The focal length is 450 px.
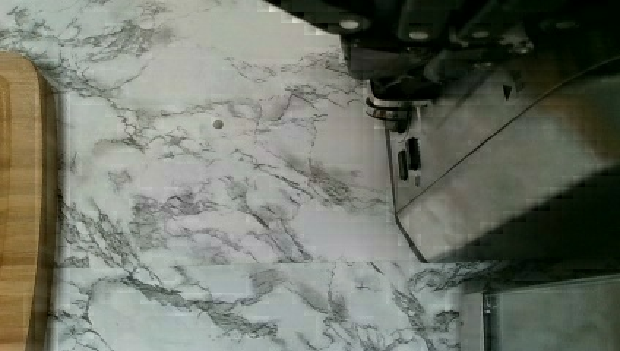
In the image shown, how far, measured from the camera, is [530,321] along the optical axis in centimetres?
17.3

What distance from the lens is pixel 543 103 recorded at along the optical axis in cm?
13.1

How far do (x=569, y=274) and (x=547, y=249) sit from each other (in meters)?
0.061

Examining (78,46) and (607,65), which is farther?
(78,46)

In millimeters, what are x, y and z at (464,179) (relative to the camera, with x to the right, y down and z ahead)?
(57, 3, 176)

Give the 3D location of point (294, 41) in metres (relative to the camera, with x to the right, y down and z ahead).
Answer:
(-0.015, -0.088, 0.308)

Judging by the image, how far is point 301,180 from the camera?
10.83 inches

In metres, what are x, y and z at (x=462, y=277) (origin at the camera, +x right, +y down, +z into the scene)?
(0.086, 0.063, 0.266)

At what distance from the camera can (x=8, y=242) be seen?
0.225m

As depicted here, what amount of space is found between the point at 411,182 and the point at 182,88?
157mm

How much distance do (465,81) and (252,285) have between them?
15.6 cm

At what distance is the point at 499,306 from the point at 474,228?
3.7 centimetres

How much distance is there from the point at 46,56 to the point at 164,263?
15.4 cm

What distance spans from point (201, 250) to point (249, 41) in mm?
142

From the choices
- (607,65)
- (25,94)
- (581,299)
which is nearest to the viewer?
(607,65)

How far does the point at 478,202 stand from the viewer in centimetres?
17.5

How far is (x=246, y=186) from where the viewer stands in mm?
270

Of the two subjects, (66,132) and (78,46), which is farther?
(78,46)

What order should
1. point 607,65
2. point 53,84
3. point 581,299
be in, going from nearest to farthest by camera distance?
1. point 607,65
2. point 581,299
3. point 53,84

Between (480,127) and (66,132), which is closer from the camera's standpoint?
(480,127)

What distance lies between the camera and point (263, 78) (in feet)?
0.970

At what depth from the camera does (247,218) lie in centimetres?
26.3

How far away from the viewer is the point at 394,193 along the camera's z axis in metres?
0.266
